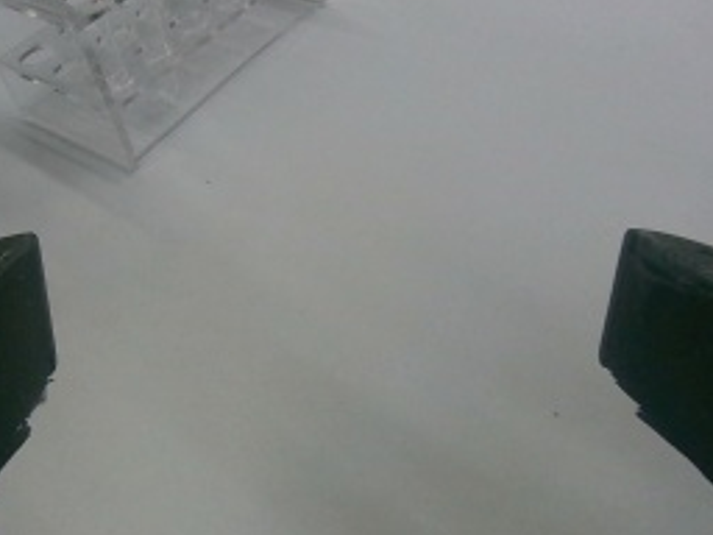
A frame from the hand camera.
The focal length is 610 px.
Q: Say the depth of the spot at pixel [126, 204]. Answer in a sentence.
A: That's 24.2 centimetres.
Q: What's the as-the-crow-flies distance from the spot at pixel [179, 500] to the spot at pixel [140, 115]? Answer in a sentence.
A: The distance is about 16.6 centimetres.
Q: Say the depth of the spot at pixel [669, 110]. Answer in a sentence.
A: It's about 26.5 centimetres away.
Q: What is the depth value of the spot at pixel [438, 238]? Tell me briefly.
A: 22.7 centimetres, roughly.
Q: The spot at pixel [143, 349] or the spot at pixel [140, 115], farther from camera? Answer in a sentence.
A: It would be the spot at pixel [140, 115].
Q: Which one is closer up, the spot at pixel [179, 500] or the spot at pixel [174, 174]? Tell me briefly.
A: The spot at pixel [179, 500], by the look of it.
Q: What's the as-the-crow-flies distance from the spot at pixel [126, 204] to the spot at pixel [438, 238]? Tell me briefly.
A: About 12.7 centimetres.
